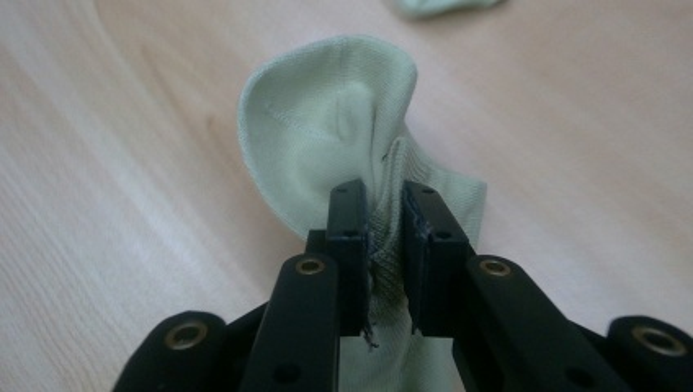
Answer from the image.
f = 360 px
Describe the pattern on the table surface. Light wood grain
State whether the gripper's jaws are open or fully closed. Partly open
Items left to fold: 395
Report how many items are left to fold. There are 395 items left to fold.
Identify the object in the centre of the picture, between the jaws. It is a pale green piece of fabric that looks like a sock.
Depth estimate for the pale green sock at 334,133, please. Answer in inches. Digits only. 4.4
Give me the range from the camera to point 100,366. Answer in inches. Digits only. 5.2
